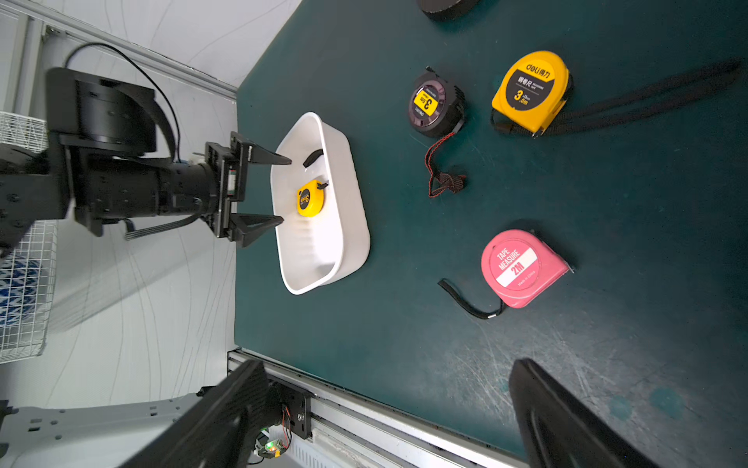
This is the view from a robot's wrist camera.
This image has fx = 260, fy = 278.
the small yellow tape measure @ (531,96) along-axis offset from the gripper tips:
19.3 cm
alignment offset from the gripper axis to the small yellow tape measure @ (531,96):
13.0 cm right, 8.2 cm up
